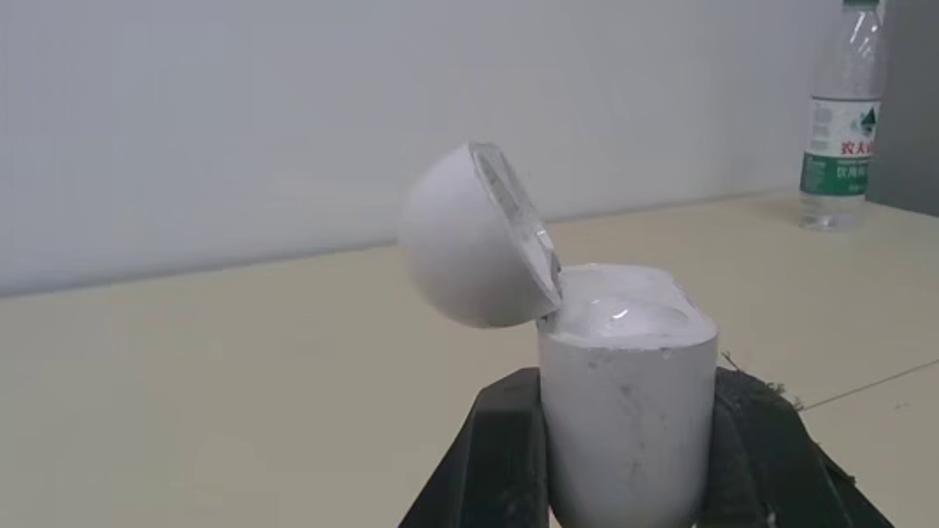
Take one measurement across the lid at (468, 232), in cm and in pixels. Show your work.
True size ~ 2.0 cm
Opposite edges: (435, 165), (514, 323)
Size in the image = sqrt((514 - 435)**2 + (323 - 165)**2) = 177 px
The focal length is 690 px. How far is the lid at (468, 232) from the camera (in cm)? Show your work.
Depth = focal length * true size / size in the image = 690 * 2.0 / 177 = 7.8 cm
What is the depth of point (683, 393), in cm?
7.4
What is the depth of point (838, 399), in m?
0.386
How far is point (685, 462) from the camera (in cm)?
7.7
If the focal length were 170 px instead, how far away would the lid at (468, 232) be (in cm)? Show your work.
Depth = focal length * true size / size in the image = 170 * 2.0 / 177 = 1.9 cm
